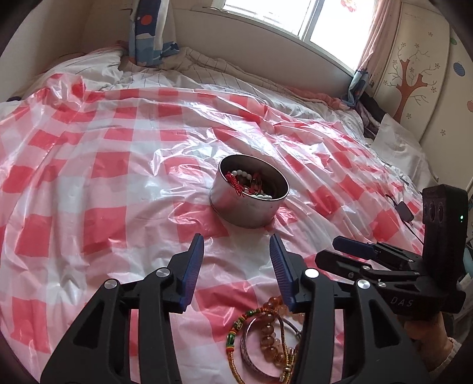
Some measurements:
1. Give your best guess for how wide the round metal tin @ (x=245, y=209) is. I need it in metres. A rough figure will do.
0.09 metres.
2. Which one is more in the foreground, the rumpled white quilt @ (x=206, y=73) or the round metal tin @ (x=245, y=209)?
The round metal tin.
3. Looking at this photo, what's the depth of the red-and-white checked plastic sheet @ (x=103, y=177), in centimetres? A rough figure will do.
20 centimetres.
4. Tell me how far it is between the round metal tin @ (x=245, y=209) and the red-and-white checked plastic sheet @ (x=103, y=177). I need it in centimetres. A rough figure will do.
19 centimetres.
